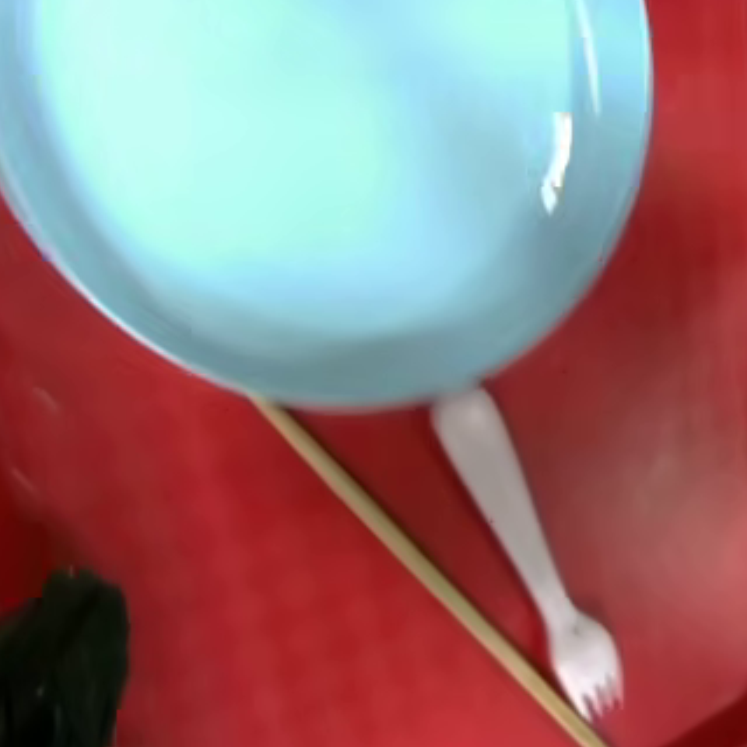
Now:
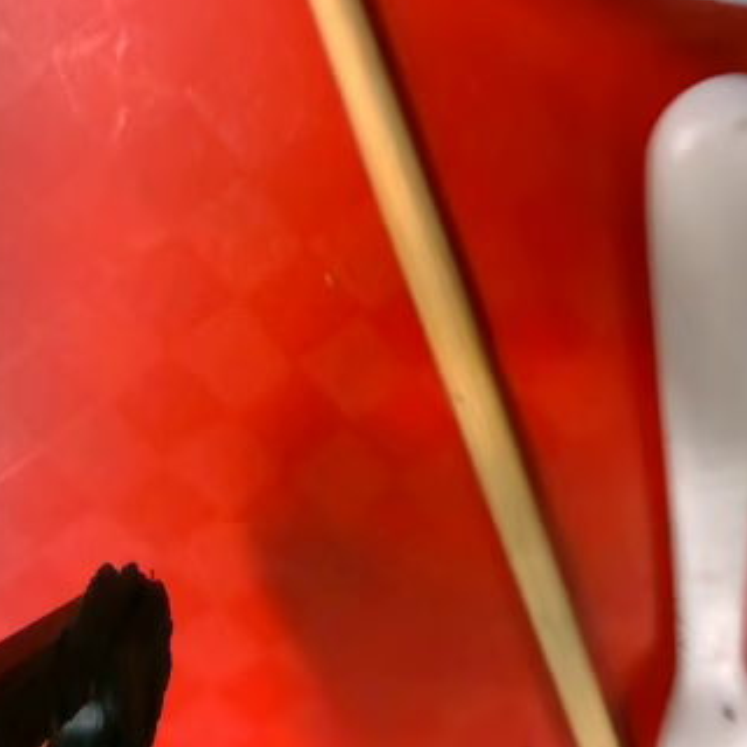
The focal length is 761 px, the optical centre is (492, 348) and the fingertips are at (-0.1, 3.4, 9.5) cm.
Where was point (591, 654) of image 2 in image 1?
[504, 636]
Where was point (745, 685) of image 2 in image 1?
[579, 615]
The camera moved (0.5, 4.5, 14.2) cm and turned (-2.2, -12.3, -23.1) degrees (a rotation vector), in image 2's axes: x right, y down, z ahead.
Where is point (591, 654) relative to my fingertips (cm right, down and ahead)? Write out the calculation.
Match in image 1: (504, 636)
Lens distortion: small
Without the rotation = (504, 636) rotated by (2.2, 12.3, 23.1) degrees = (555, 621)
Shift in x = 555 - 591 = -36 px
Pixels from centre = 555 - 492 = 63 px
Depth = (focal length × move right - pixels from centre × move ahead) / shift = (761 × 0.5 - 63 × 14.2) / (-36) = (380.5 - 894.6) / (-36) = -514.1 / (-36) = 14.3 cm
Right of the camera = (x - centre x) × depth / focal length = (591 - 492) × 14.3 / 761 = 1.9 cm
Down from the camera = (y - centre y) × depth / focal length = (654 - 348) × 14.3 / 761 = 5.8 cm
Offset = (right, down, depth) - fingertips = (1.9, 5.8, 14.3) - (-0.1, 3.4, 9.5) = (2.0, 2.4, 4.8) cm
Between the fingers? no
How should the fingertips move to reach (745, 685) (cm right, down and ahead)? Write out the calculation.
Match in image 1: (579, 615)
Lens distortion: small
Without the rotation = (579, 615) rotated by (2.2, 12.3, 23.1) degrees = (633, 637)
Shift in x = 633 - 745 = -112 px
Pixels from centre = 633 - 492 = 141 px
Depth = (focal length × move right - pixels from centre × move ahead) / shift = (761 × 0.5 - 141 × 14.2) / (-112) = (380.5 - 2002.2) / (-112) = -1621.7 / (-112) = 14.5 cm
Right of the camera = (x - centre x) × depth / focal length = (745 - 492) × 14.5 / 761 = 4.8 cm
Down from the camera = (y - centre y) × depth / focal length = (685 - 348) × 14.5 / 761 = 6.4 cm
Offset = (right, down, depth) - fingertips = (4.8, 6.4, 14.5) - (-0.1, 3.4, 9.5) = (4.9, 3.0, 5.0) cm
Between the fingers? no
